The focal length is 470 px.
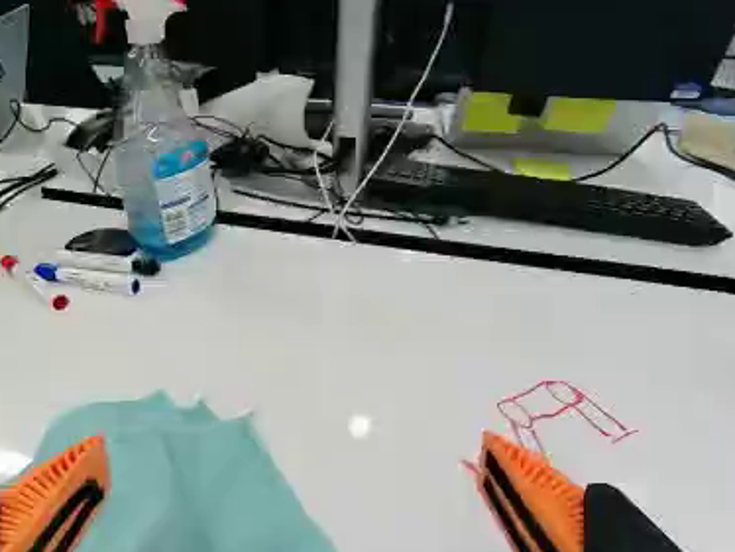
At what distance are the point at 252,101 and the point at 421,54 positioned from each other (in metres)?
0.302

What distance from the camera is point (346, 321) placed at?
1.511 ft

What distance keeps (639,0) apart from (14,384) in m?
0.739

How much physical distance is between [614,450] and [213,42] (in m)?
0.636

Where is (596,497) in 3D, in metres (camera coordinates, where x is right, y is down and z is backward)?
(0.063, 0.062, -0.134)

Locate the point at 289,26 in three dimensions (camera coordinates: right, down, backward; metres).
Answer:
(-0.098, -0.298, -0.606)

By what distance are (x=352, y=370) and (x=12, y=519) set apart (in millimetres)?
309

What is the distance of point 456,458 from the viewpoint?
336mm

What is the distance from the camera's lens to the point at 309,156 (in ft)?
2.598

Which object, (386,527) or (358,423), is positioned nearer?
(386,527)

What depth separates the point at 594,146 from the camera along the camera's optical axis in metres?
0.898

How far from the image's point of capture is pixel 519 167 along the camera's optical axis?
834mm

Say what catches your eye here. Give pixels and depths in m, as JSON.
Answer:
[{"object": "red drawing", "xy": [561, 407], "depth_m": 0.395}, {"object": "table", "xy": [409, 315], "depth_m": 0.480}, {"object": "spray bottle", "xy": [169, 160], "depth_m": 0.480}]

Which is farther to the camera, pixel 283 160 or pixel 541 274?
pixel 283 160

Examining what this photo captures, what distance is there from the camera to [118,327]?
1.355 ft

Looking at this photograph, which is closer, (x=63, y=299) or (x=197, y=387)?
(x=197, y=387)

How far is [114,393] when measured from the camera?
34.3cm

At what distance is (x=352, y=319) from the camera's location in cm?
46.4
